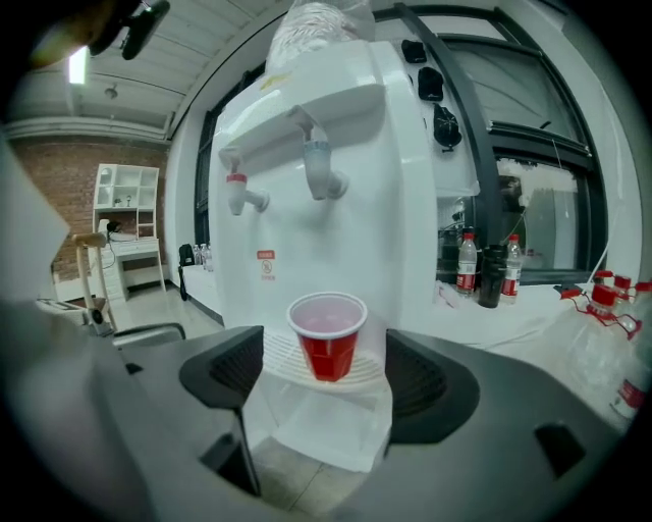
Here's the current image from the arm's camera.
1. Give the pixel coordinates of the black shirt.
black shirt not found
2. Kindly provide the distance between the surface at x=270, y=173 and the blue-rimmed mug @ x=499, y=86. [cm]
blue-rimmed mug not visible
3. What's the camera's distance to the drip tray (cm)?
17.0 cm
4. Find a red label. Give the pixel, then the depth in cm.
x=264, y=264, 20.9 cm
